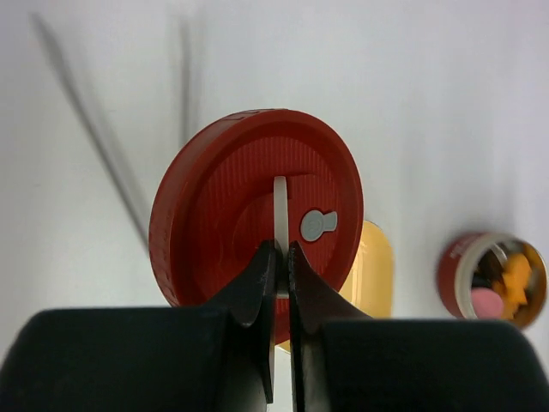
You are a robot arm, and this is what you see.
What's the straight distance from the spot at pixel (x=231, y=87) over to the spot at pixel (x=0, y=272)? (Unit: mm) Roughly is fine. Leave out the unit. 288
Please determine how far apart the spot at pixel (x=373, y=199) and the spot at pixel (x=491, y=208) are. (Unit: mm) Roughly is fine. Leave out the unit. 167
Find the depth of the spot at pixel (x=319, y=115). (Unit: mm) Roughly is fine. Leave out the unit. 379
